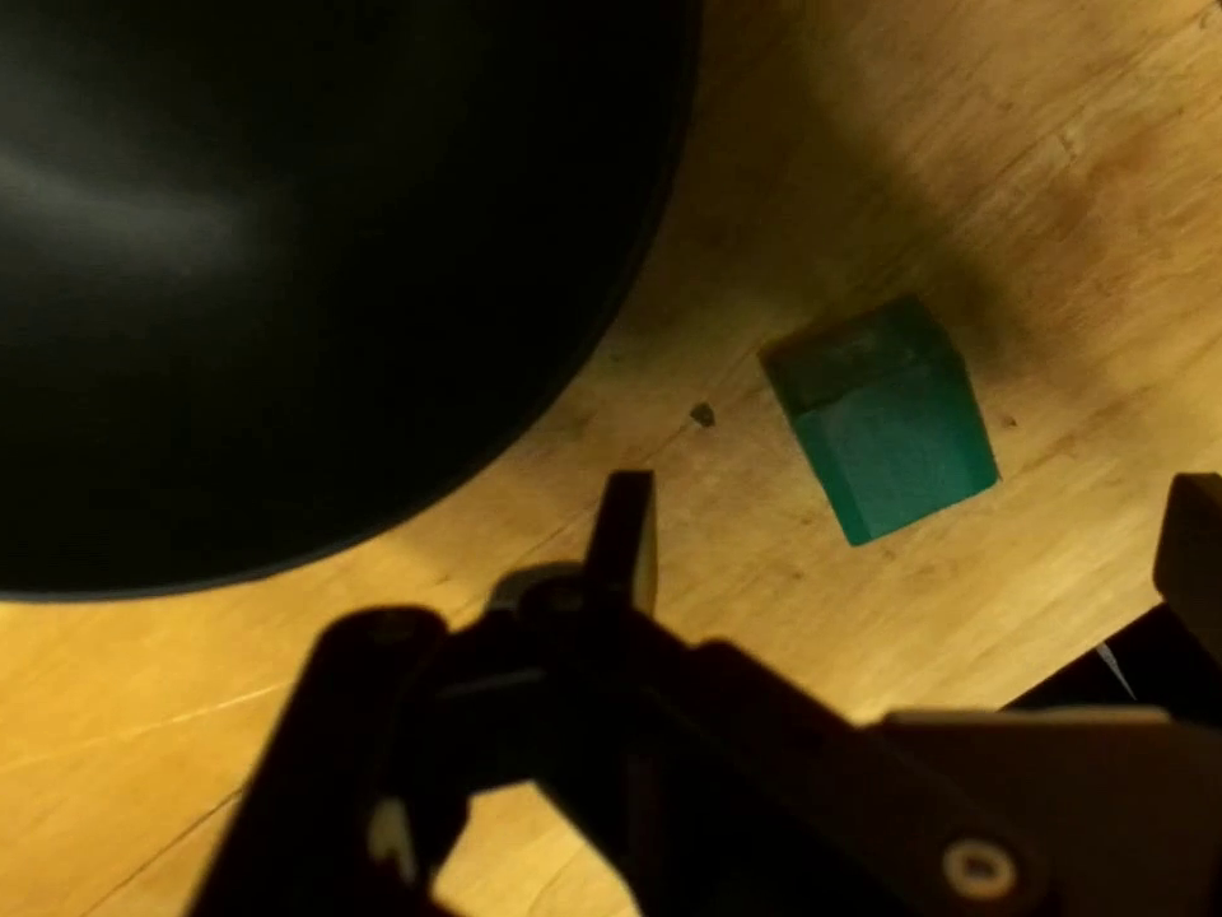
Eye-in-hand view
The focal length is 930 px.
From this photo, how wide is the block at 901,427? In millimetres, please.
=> 39 mm.
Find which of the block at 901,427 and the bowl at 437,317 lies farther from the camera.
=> The block.
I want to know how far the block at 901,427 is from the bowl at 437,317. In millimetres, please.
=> 97 mm.
